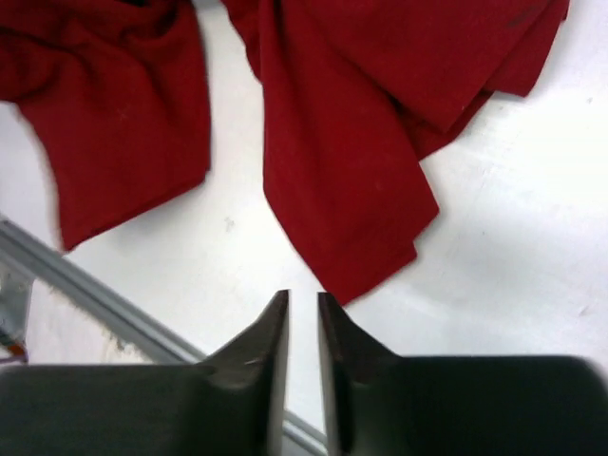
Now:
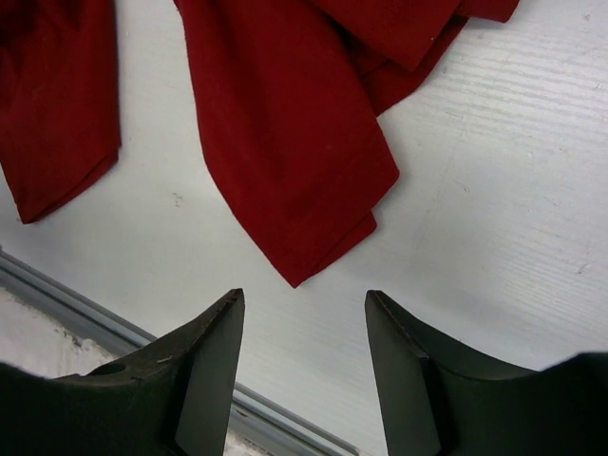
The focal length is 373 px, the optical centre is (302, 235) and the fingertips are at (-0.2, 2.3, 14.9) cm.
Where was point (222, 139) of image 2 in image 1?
[283, 177]
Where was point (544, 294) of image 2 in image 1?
[551, 331]
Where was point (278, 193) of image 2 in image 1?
[331, 224]
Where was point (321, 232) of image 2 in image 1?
[368, 258]
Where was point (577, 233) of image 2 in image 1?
[580, 278]
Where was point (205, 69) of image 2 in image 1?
[275, 120]
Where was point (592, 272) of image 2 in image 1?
[593, 314]
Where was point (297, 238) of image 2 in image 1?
[346, 263]
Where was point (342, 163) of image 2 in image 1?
[388, 201]
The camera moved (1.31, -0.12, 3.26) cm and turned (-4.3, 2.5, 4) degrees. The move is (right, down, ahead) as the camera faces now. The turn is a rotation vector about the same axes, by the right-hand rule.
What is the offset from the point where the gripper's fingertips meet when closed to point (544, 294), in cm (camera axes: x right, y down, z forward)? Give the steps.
In image 1: (551, 331)
Lens distortion: small
Without the rotation = (551, 331) rotated by (4.3, -2.5, -4) degrees = (530, 283)
Disparity in x = 530 - 544 = -14 px
Pixels from centre = 530 - 302 = 228 px
Depth = (focal length * move right - pixels from centre * move ahead) / disparity = (373 * 1.31 - 228 * 3.26) / (-14) = (488.63 - 743.28) / (-14) = -254.65 / (-14) = 18.2 cm
Right of the camera ≈ 12.1 cm
Down from the camera ≈ 2.9 cm
From the fingertips = (right, down, depth) - fingertips = (12.1, 2.9, 18.2) - (-0.2, 2.3, 14.9) = (12.3, 0.6, 3.3) cm
Between the fingers? no
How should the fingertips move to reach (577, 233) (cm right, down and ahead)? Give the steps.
In image 1: (580, 278)
Lens distortion: small
Without the rotation = (580, 278) rotated by (4.3, -2.5, -4) degrees = (556, 231)
Disparity in x = 556 - 577 = -21 px
Pixels from centre = 556 - 302 = 254 px
Depth = (focal length * move right - pixels from centre * move ahead) / disparity = (373 * 1.31 - 254 * 3.26) / (-21) = (488.63 - 828.04) / (-21) = -339.41 / (-21) = 16.2 cm
Right of the camera ≈ 12.3 cm
Down from the camera ≈ -0.1 cm
From the fingertips = (right, down, depth) - fingertips = (12.3, -0.1, 16.2) - (-0.2, 2.3, 14.9) = (12.5, -2.4, 1.3) cm
Between the fingers? no
